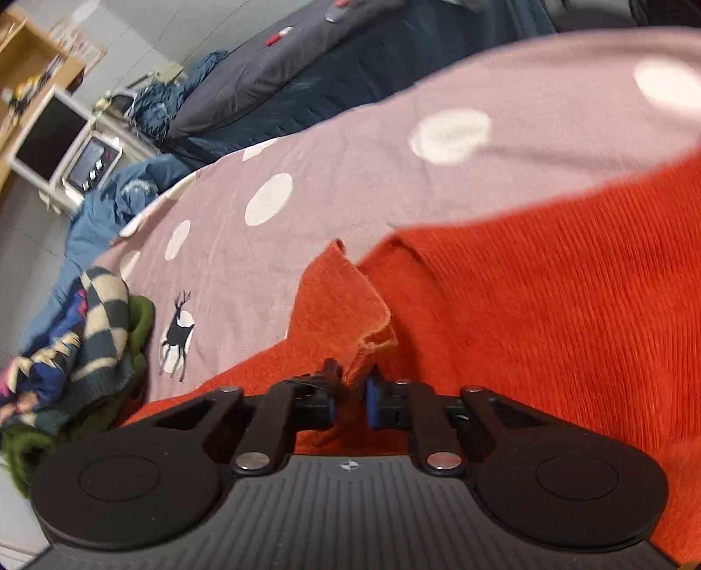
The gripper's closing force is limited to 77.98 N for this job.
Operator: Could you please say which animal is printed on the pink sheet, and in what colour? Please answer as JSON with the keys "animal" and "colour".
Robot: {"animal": "deer", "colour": "black"}
Operator: If I'm looking through this camera, how far away is point (375, 156)? (in cm)
Robot: 27.5 cm
Operator: Pick the farther one: the point @ (345, 307) or point (90, 339).
Robot: point (90, 339)
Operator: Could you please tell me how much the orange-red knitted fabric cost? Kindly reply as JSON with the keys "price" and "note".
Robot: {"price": null, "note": "The price can't be told from the photo."}
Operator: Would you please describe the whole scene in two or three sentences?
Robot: A black gripper is closed on a fold of orange-red fabric that lies on a pink sheet with white spots. A pile of colourful clothes or cloths sits at the left. Behind, there are dark blue and grey fabrics, a device with dark screens and part of a wooden shelf.
Operator: Tell me how far into the scene point (122, 317) sits, measured from the camera. (in cm)
Robot: 33.4 cm
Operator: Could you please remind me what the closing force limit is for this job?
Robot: The closing force limit for this job is 77.98 N.
